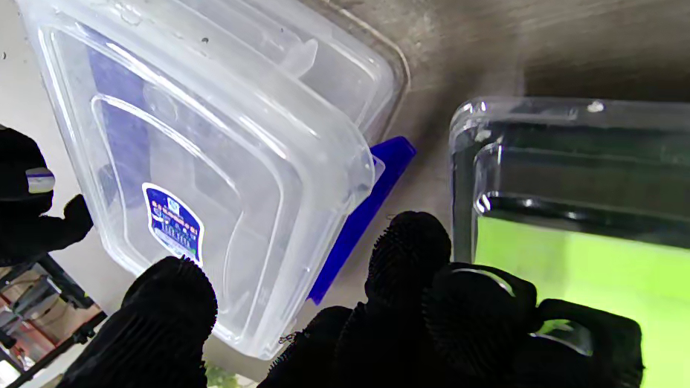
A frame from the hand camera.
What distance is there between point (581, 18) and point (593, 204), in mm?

I get 59 mm.

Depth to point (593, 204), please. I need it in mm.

Its depth is about 107 mm.

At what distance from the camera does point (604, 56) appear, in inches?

That's 5.2 in.

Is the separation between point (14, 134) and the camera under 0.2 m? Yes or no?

No

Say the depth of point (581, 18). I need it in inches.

About 5.1 in.

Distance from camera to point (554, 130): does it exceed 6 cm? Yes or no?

Yes

